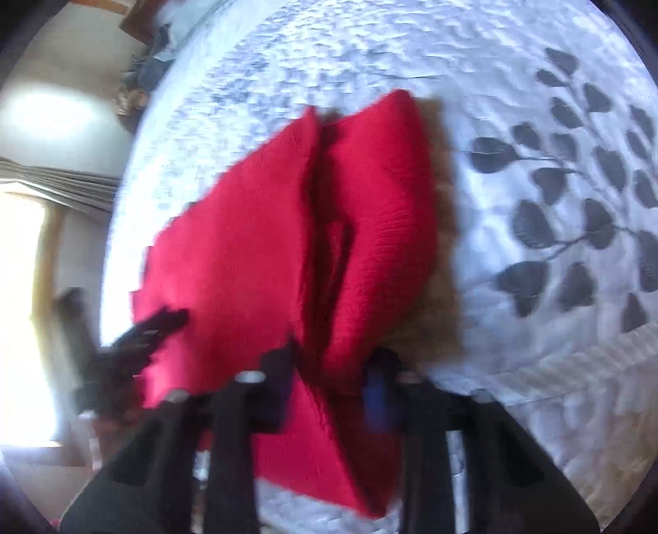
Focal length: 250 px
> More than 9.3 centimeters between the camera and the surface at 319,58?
Yes
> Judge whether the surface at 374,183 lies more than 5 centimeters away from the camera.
Yes
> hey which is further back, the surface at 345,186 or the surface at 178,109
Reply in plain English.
In terms of distance to the camera, between the surface at 345,186 and the surface at 178,109 the larger belongs to the surface at 178,109.
